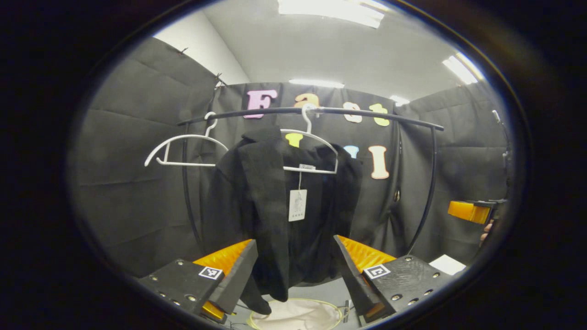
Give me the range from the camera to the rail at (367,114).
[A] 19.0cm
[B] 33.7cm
B
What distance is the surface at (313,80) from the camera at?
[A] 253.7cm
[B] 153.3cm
A
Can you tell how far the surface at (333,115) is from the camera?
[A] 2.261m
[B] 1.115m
B
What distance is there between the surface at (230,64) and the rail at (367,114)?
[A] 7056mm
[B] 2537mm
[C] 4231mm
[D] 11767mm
B
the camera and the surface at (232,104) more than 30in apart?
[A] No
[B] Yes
B
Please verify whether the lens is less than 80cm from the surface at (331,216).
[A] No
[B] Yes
B
